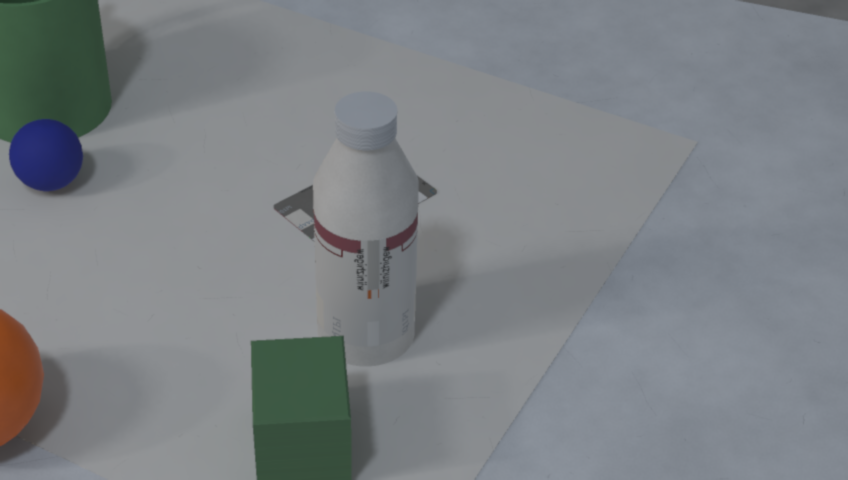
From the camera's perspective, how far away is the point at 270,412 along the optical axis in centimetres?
71.1

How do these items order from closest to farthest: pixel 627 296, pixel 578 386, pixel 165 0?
pixel 578 386 → pixel 627 296 → pixel 165 0

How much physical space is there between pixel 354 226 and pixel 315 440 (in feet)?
0.345

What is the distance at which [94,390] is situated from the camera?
2.575ft

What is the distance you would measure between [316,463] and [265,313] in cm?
12.7

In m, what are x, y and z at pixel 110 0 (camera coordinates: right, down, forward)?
(-0.221, -0.169, 1.065)

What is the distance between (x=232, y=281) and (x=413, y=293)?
0.117m

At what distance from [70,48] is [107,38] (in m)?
0.127

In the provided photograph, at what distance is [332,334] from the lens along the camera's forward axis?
0.796 meters

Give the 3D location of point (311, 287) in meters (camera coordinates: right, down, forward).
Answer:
(-0.063, 0.027, 0.848)

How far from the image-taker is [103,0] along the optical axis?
41.93 inches

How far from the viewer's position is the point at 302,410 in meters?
0.713

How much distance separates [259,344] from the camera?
74.5 cm

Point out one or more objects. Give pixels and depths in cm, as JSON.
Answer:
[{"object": "block", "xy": [301, 409], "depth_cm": 71.3}]

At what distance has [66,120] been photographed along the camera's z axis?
0.933 metres

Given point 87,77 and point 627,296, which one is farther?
point 87,77

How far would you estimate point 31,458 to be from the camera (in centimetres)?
75.1

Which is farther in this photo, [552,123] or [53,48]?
[552,123]
